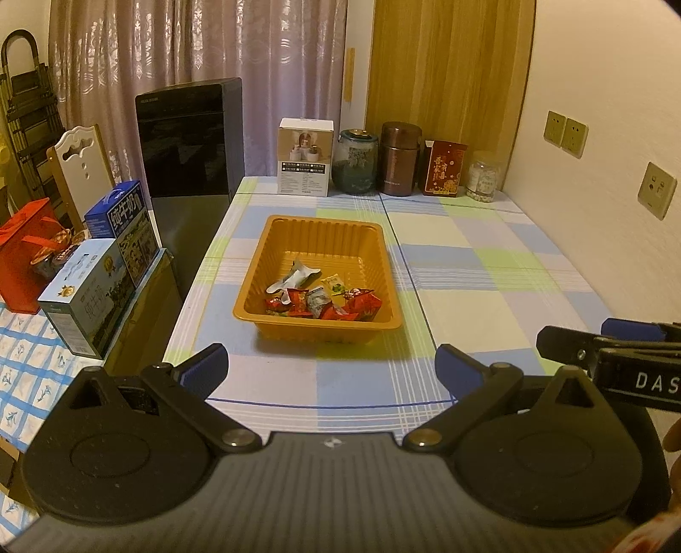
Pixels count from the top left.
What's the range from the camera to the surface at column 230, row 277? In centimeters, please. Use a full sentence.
Looking through the camera, the surface at column 230, row 277 is about 54.2 cm away.
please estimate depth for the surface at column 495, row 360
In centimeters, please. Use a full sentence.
In this image, the depth of the surface at column 495, row 360 is roughly 42.3 cm.
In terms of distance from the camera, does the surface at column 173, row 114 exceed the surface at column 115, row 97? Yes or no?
no
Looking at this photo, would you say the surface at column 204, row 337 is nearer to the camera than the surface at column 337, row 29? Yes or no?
yes
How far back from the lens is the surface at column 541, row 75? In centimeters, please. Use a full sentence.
The camera depth at the surface at column 541, row 75 is 66.3 cm.
